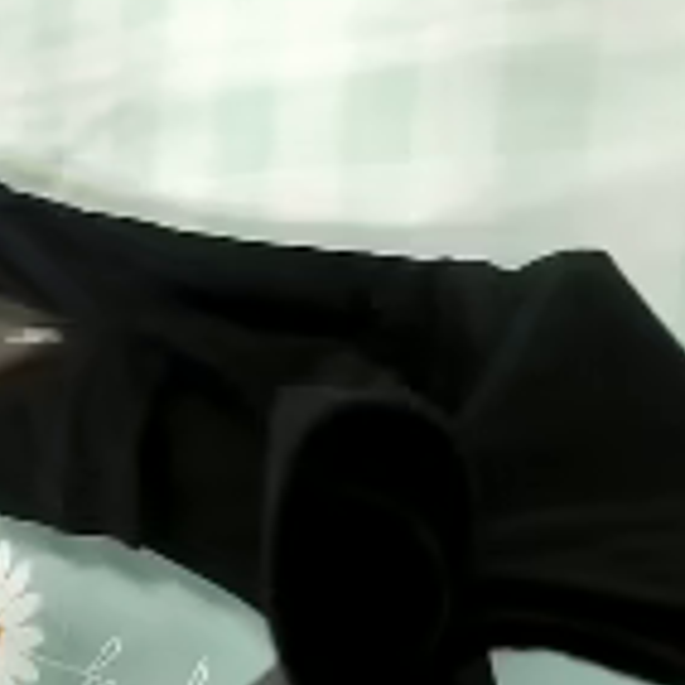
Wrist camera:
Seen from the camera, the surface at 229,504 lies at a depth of 19.2 inches.
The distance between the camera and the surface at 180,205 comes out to 21.0 inches.
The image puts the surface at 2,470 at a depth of 22.9 inches.
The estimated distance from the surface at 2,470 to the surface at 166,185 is 6.9 inches.
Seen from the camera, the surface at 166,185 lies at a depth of 21.3 inches.
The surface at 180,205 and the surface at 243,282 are 2.7 inches apart.
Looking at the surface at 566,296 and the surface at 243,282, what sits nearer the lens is the surface at 566,296.
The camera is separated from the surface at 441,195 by 17.2 inches.
